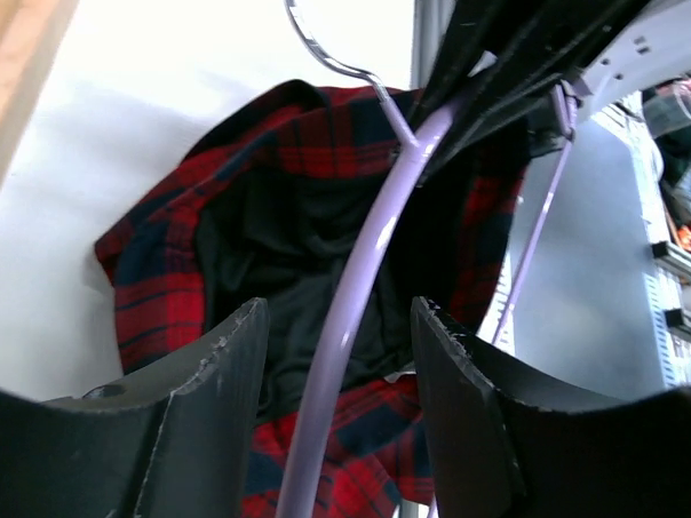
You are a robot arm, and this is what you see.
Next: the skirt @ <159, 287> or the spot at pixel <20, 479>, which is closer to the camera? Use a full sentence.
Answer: Looking at the skirt @ <159, 287> and the spot at pixel <20, 479>, what sits nearer the lens is the spot at pixel <20, 479>.
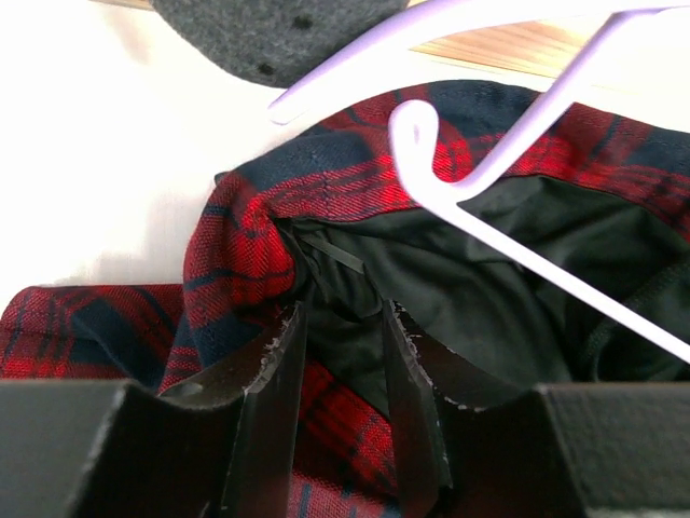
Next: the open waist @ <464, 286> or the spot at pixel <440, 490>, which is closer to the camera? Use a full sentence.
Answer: Looking at the open waist @ <464, 286> and the spot at pixel <440, 490>, what sits nearer the lens is the spot at pixel <440, 490>.
